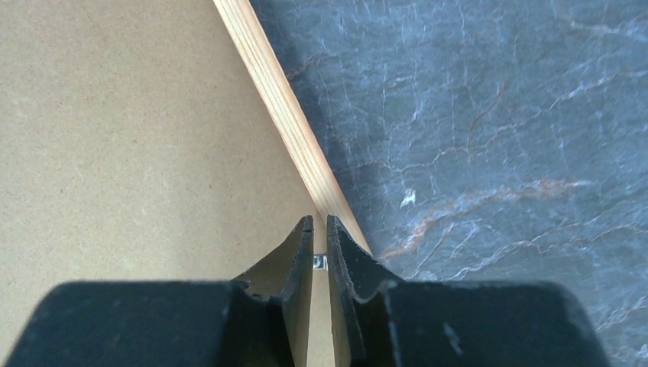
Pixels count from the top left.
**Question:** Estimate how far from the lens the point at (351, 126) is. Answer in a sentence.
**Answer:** The point at (351, 126) lies at roughly 0.170 metres from the camera.

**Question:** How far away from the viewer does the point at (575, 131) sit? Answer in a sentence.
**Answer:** As far as I can tell, the point at (575, 131) is 0.175 metres from the camera.

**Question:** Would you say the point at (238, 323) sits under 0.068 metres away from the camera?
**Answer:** yes

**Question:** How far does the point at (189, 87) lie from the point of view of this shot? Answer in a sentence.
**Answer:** Relative to the camera, the point at (189, 87) sits at a depth of 0.158 metres.

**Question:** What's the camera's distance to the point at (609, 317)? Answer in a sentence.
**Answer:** The z-distance from the camera to the point at (609, 317) is 0.194 metres.

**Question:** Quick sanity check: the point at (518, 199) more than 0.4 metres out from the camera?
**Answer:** no

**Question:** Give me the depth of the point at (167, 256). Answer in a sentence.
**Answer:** The z-distance from the camera to the point at (167, 256) is 0.177 metres.

